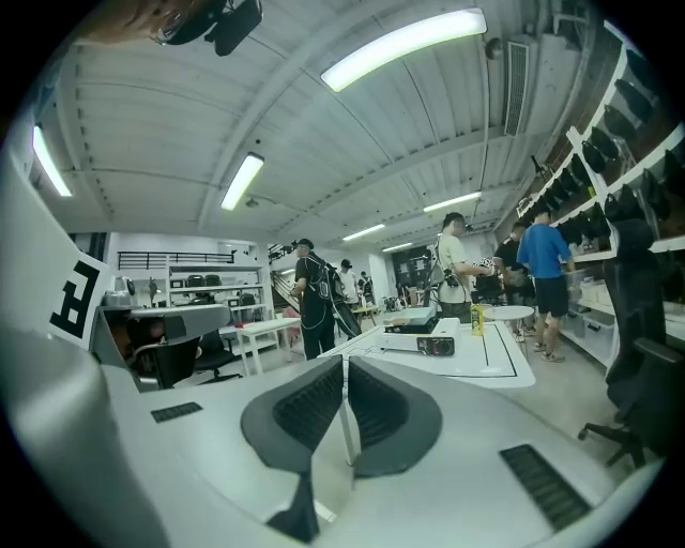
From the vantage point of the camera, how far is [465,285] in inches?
51.69

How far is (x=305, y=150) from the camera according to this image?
1885 millimetres

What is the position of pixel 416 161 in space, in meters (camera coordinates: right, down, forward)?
(1.098, -1.751, 2.065)

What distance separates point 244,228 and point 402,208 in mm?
4258

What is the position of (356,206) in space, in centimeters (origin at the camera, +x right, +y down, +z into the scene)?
(27.9, -165.1, 368.5)

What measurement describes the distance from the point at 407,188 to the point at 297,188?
7.528 ft

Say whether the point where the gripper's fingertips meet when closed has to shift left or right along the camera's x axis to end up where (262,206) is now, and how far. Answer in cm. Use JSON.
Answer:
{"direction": "left", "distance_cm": 171.1}

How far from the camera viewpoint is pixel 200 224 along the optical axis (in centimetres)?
273.1

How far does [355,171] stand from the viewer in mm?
2503

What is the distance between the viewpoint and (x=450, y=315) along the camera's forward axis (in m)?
1.377

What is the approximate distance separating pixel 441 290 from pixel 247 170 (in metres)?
2.551

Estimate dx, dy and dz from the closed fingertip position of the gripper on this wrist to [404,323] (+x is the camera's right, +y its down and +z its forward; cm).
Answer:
(27.6, 17.0, 59.5)

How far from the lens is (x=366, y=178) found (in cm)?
260.6

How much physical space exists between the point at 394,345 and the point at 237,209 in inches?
146.07

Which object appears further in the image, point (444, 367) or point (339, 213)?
point (339, 213)

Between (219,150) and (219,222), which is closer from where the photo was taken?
(219,150)

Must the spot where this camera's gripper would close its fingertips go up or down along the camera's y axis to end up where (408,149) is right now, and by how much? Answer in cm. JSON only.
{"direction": "up", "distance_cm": 197.8}

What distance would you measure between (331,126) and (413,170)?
1.741m

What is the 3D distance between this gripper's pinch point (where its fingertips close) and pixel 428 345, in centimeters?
63.4

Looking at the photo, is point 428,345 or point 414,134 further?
point 414,134

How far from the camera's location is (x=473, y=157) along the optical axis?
2072 mm

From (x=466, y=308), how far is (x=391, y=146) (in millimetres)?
2346

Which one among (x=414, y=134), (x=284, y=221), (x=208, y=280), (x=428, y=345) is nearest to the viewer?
(x=428, y=345)

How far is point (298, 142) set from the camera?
5.675 ft

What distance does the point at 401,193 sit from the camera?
3319mm

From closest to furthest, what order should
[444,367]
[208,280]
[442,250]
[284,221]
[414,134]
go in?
[444,367] < [442,250] < [414,134] < [208,280] < [284,221]

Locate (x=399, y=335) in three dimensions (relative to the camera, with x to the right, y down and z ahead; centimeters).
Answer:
(24.4, 27.0, 68.0)
